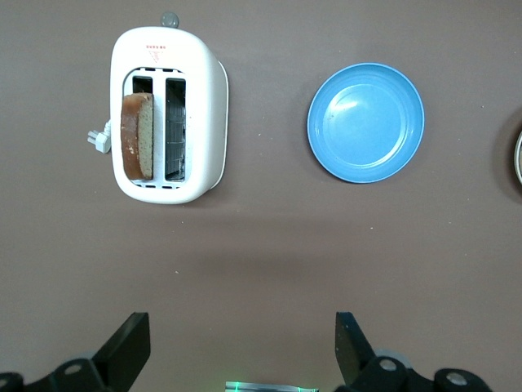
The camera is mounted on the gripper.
How big is the sideways gap from the hand to the crusty brown bread slice at column 136, row 108, and which way? [millimetres] No need to be exact. Say it as you would aloud. left by one hundred thirty-two millimetres
Looking at the wrist camera feed, what's the up/down separation between the crusty brown bread slice at column 136, row 108 and the gripper's pointing line? [millimetres] No need to be exact. Say it as you would aloud. up by one hundred forty-seven millimetres
Ignoring left-right and up-down, how far ahead of the fingers along the gripper's pointing direction is the crusty brown bread slice at column 136, row 108? [millimetres] No need to be exact. Say it as you would aloud. two hundred millimetres
